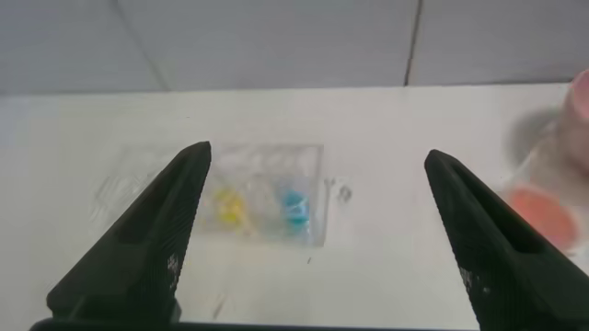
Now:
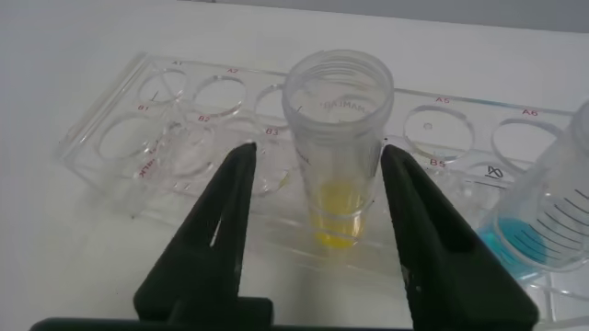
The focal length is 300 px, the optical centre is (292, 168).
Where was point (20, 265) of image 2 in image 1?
[69, 267]
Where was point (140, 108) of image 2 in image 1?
[125, 169]
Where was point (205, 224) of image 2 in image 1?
on the gripper
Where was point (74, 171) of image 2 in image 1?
[90, 213]
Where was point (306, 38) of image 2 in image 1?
[223, 109]
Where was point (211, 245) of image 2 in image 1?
on the gripper
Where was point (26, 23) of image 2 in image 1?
[38, 124]
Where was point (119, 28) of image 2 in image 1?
[103, 119]
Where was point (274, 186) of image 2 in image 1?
[205, 201]
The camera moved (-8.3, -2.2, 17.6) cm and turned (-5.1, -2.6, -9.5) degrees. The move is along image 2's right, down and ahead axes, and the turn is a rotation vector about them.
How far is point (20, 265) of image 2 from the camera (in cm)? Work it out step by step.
Match in image 1: (69, 267)
Lens distortion: small
Corrected for the turn = (69, 267) rotated by (5.1, 2.6, 9.5) degrees = (83, 201)
Parallax in y = 201 - 265 = -64 px
Pixels from centre = 201 - 168 = 33 px
Depth = (focal length × move down - pixels from centre × move ahead) / parallax = (300 × (-2.2) - 33 × 17.6) / (-64) = (-660 - 580.8) / (-64) = -1240.8 / (-64) = 19.4 cm
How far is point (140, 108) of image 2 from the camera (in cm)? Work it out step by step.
Match in image 1: (125, 169)
Lens distortion: small
Corrected for the turn = (125, 169) rotated by (5.1, 2.6, 9.5) degrees = (145, 117)
Parallax in y = 117 - 108 = 9 px, too small to triangulate
Depth by eye ≈ 26.5 cm
